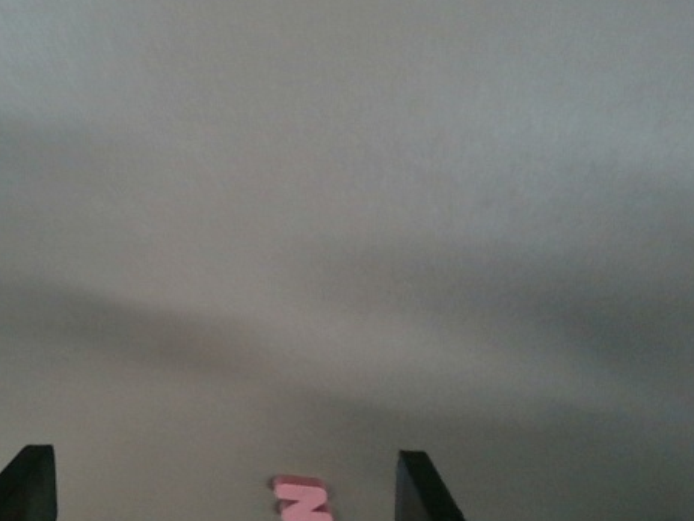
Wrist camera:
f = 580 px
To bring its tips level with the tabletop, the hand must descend 111 mm.
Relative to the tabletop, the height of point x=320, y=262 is 0 mm.
